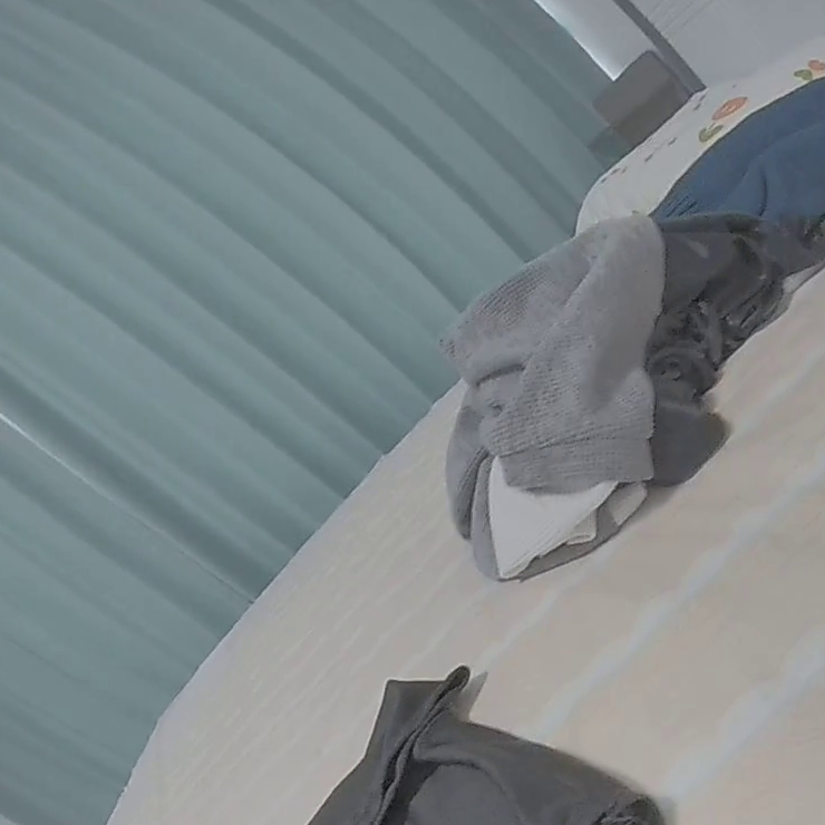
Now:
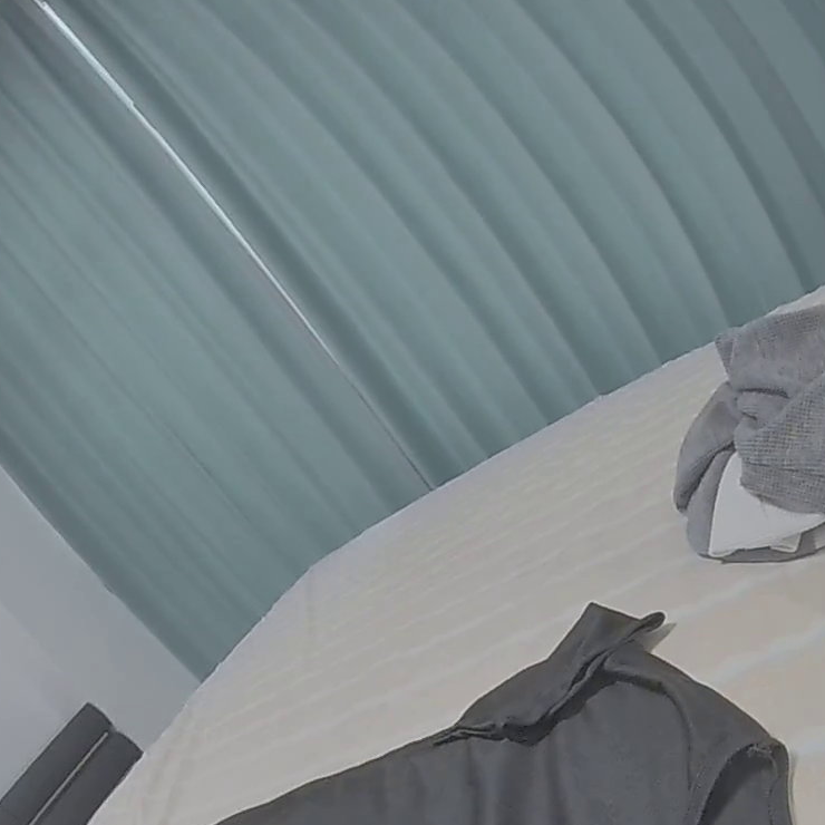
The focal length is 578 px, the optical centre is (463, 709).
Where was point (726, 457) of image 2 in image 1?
[488, 462]
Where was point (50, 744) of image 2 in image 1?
out of view
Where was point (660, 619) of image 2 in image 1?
[465, 674]
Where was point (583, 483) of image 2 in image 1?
[377, 547]
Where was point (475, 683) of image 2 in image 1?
[299, 815]
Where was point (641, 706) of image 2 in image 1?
[467, 794]
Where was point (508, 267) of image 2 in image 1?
[259, 359]
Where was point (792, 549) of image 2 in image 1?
[590, 536]
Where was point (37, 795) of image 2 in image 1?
out of view
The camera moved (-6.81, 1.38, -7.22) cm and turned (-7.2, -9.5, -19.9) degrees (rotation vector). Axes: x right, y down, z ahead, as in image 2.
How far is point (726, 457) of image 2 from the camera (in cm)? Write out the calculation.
Match in image 1: (488, 462)
Lens distortion: too large to triangulate
Depth by eye ≈ 41.7 cm
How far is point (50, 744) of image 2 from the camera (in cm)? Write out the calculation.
Match in image 1: out of view, so can't triangulate
Depth by eye ≈ 208.2 cm
